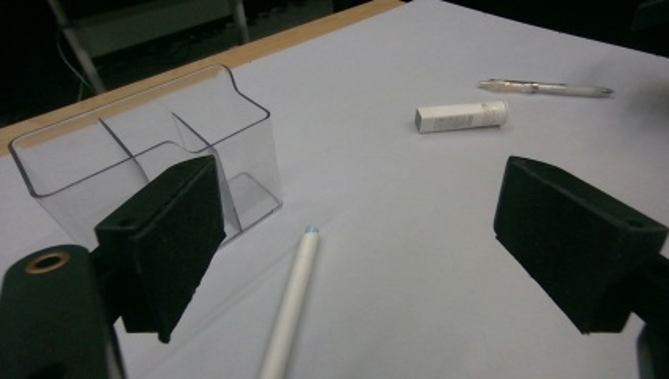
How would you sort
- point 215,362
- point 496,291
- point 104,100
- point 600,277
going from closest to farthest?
point 600,277 < point 215,362 < point 496,291 < point 104,100

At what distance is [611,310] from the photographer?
0.232 ft

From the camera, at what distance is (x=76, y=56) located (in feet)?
4.71

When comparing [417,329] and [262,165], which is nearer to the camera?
[417,329]

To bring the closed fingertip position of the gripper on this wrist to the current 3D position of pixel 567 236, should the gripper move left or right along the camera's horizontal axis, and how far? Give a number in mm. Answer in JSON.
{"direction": "right", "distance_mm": 48}

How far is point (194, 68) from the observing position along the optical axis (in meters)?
0.50

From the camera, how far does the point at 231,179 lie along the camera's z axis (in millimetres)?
225

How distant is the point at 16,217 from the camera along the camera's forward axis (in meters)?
0.28

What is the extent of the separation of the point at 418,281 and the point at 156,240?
7.64 inches

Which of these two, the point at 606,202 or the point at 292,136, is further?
the point at 292,136

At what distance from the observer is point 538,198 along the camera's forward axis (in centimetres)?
8.5

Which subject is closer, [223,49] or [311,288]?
[311,288]

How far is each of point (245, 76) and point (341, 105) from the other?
0.14 m

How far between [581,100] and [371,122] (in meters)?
0.25

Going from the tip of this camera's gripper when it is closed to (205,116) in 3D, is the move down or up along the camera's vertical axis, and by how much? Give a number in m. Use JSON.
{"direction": "up", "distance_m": 0.050}

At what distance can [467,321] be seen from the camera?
0.692ft

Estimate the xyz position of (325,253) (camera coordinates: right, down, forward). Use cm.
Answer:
(-0.6, 4.6, 24.9)

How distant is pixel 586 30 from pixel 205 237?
2.604 feet

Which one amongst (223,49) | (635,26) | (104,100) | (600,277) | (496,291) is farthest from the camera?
(223,49)

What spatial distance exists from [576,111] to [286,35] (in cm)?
43.9

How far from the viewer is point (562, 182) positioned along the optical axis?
82mm

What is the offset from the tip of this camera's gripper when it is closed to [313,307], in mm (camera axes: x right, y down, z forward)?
(-18, 80, 112)

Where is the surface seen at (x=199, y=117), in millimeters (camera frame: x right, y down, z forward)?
(-100, -54, 254)

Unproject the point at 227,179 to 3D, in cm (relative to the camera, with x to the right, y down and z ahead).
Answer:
(-6.9, -0.7, 22.3)

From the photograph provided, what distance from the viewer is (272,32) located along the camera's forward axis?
2.21 meters

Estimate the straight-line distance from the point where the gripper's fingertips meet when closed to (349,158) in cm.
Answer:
21.8

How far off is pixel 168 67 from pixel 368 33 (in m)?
1.67
